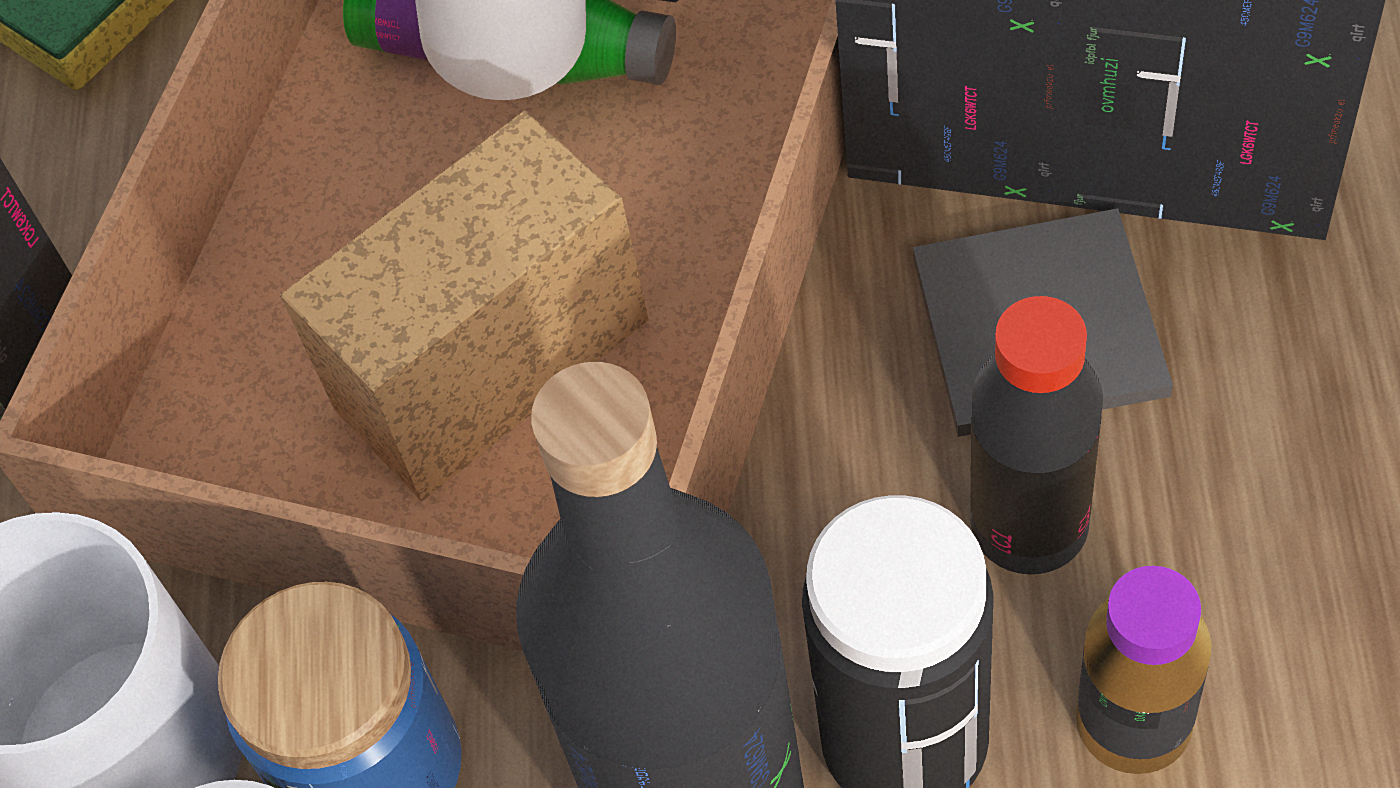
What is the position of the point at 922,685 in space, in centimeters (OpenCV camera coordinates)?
(7.0, 9.2, 72.7)

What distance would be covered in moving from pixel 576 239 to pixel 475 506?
0.119 meters

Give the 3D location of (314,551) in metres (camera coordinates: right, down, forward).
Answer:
(-0.142, 0.058, 0.854)

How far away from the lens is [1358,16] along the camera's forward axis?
0.817 m

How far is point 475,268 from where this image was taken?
85.9 centimetres

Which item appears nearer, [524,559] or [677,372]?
[524,559]

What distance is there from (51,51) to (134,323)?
15.3cm

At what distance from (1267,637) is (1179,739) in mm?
65

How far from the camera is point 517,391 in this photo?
910 mm

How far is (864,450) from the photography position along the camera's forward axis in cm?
91.1

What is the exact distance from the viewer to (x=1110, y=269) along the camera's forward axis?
3.052 feet

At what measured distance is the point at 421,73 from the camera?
102.2cm

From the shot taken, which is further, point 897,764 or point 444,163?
point 444,163

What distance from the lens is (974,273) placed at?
935 mm

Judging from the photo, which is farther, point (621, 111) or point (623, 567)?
point (621, 111)

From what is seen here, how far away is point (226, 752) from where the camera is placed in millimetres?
854

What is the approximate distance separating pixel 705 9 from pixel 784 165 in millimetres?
160
